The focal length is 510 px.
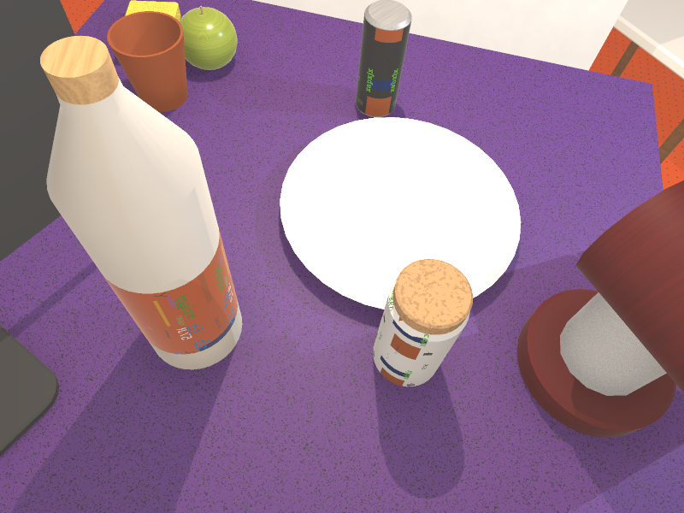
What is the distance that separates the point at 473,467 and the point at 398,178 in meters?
0.326

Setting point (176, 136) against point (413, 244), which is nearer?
point (176, 136)

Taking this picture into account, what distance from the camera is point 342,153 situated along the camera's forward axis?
0.618 m

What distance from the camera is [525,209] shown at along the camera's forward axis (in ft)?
1.983

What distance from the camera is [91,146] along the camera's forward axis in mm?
259

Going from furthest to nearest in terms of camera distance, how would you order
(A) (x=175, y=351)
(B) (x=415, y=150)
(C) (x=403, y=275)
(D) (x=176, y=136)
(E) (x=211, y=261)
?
(B) (x=415, y=150)
(A) (x=175, y=351)
(C) (x=403, y=275)
(E) (x=211, y=261)
(D) (x=176, y=136)

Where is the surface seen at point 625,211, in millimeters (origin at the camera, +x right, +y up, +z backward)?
(337, 53, -611)

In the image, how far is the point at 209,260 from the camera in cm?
36.3

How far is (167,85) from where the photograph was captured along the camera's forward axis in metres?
0.616

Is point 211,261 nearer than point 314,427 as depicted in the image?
Yes

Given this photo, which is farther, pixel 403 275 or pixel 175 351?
pixel 175 351

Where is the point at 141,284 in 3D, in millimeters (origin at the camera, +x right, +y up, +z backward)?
(-132, -18, -338)

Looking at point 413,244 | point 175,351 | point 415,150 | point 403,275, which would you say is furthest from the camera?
point 415,150

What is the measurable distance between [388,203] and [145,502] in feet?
1.248

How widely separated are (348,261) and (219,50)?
33.2cm

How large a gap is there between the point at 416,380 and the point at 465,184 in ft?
0.842

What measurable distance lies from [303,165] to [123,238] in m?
0.327

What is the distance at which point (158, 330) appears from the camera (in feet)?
1.325

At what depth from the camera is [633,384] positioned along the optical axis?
428mm

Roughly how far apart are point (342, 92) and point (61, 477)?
536mm

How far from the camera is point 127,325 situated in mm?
501

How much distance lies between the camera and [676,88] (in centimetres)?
179.2

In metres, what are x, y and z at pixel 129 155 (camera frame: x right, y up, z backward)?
(-0.111, 0.053, -0.268)
